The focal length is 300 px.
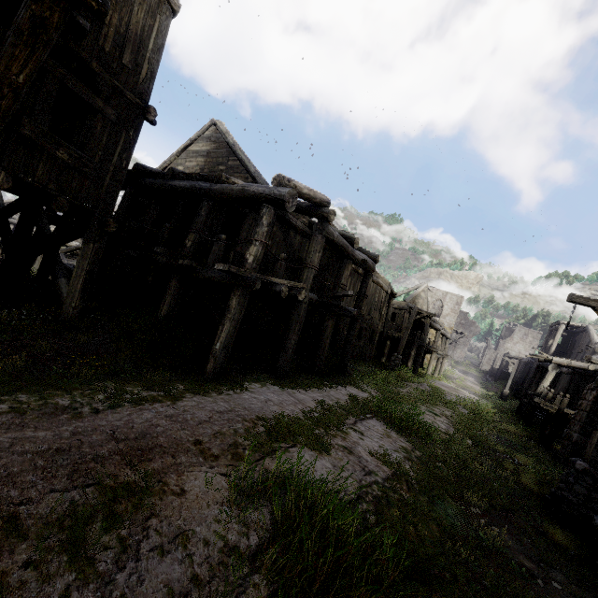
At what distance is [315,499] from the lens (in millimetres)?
3492

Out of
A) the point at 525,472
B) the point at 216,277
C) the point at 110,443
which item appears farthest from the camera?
the point at 525,472

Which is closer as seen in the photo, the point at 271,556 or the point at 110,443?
the point at 271,556

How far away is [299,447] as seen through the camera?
4.84 m

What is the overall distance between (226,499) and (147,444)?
4.06 ft

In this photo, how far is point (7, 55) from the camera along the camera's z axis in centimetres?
427

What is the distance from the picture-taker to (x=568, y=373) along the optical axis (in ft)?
78.4

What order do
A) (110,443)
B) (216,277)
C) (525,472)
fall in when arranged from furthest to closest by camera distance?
(525,472) > (216,277) > (110,443)

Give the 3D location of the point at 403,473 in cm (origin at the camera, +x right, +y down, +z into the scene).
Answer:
(180, 300, 515)

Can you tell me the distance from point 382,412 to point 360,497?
13.6ft

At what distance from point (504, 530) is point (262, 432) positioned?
3981mm

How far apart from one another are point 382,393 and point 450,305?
3942cm

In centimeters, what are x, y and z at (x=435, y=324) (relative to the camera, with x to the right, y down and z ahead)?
(1312, 246, 2866)

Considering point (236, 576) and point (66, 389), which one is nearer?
point (236, 576)

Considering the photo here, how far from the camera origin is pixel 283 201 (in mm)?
7109

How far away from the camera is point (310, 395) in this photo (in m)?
7.52

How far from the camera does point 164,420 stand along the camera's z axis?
423cm

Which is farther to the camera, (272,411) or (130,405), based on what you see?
(272,411)

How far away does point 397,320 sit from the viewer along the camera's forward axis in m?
28.1

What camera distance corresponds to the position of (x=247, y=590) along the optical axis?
239cm

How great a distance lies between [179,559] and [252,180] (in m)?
10.9

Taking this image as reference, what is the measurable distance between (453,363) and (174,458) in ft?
200

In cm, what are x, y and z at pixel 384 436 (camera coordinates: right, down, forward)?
(190, 306, 663)
